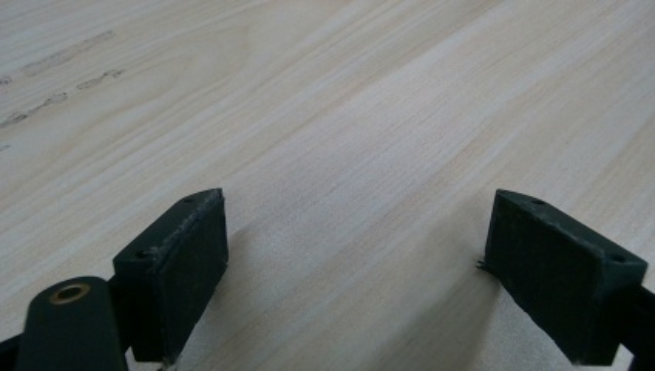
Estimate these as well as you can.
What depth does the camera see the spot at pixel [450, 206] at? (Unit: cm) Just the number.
11.3
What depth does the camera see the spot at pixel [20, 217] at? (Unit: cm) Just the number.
10.9
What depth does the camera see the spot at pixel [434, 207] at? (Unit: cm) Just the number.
11.2
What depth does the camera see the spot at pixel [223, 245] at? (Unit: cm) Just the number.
9.4
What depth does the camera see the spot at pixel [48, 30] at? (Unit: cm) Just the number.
15.4
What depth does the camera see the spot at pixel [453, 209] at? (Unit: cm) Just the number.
11.2
